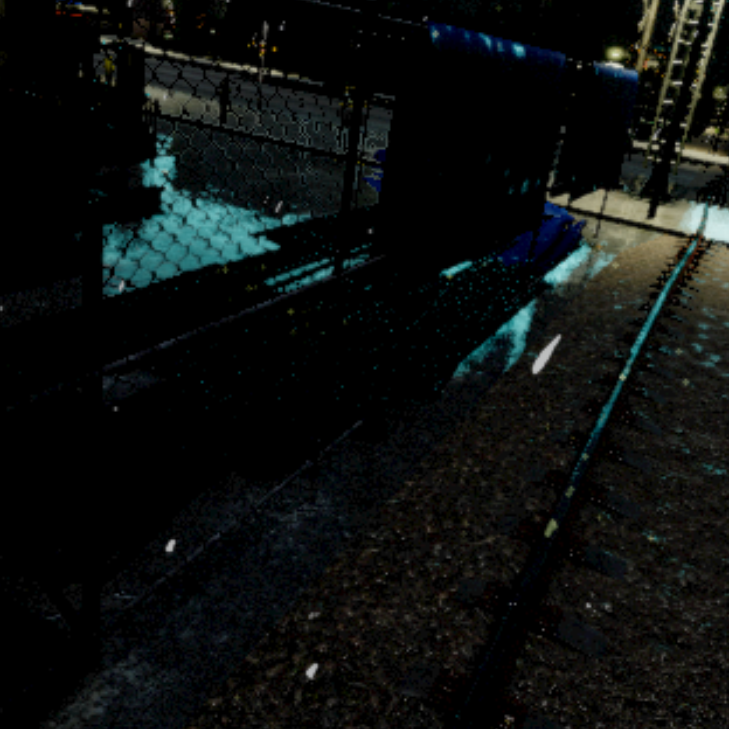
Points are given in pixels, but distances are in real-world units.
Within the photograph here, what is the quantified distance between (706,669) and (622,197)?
17240 mm

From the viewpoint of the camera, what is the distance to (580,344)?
8.51 m

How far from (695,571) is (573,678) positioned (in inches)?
57.3

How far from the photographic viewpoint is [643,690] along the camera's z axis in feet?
12.6

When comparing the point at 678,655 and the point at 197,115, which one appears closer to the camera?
the point at 678,655

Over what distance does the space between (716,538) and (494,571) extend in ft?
5.91

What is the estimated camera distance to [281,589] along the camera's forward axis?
4453 mm

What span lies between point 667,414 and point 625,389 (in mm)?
463

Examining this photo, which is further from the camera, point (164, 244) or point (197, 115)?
point (197, 115)

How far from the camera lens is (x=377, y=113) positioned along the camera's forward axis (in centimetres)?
3422

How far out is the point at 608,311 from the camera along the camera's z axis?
980cm

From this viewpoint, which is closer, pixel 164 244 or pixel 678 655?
pixel 678 655

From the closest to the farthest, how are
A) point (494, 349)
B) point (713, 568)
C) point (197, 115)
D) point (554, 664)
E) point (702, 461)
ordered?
point (554, 664)
point (713, 568)
point (702, 461)
point (494, 349)
point (197, 115)

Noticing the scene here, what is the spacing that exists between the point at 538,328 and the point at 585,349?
0.97 metres

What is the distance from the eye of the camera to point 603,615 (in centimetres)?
430

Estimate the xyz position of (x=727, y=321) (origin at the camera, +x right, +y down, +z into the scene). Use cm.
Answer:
(506, -62, 1005)

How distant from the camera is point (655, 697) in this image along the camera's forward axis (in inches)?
150

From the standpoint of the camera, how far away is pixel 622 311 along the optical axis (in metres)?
9.79

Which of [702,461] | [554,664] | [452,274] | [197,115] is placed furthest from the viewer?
[197,115]

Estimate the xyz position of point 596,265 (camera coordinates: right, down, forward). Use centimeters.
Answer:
(405, -175, 1266)

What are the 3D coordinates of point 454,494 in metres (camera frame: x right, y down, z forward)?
(0.66, 0.92, 5.39)

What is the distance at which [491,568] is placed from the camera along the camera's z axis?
179 inches

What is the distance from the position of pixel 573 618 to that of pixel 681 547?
1284 mm
